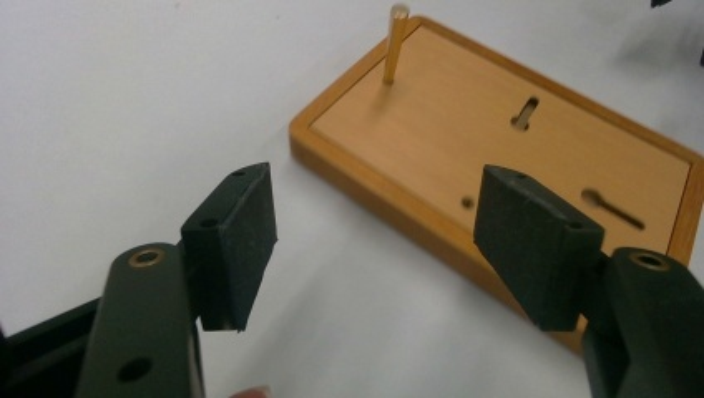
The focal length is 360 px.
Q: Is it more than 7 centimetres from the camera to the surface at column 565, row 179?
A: yes
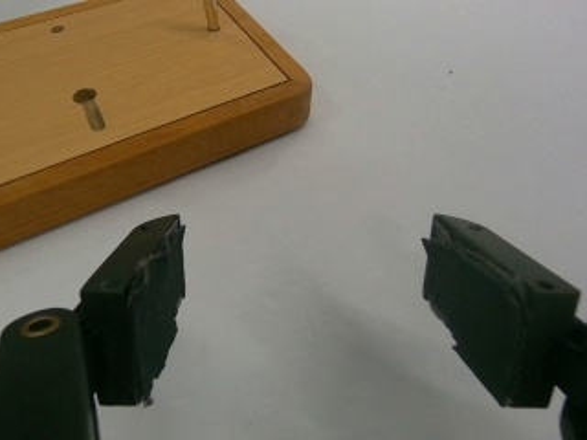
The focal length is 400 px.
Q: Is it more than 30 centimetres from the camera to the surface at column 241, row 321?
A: no
